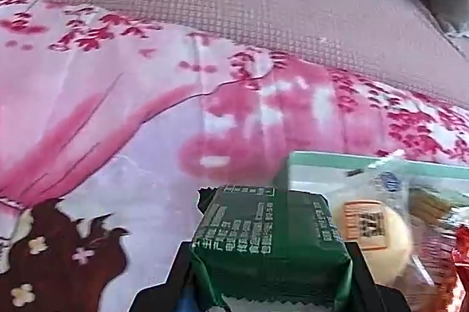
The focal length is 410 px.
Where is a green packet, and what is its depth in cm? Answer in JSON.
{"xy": [261, 243], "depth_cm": 10.7}
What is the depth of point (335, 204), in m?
0.23
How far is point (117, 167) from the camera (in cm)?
25.2
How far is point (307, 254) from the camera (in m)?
0.10
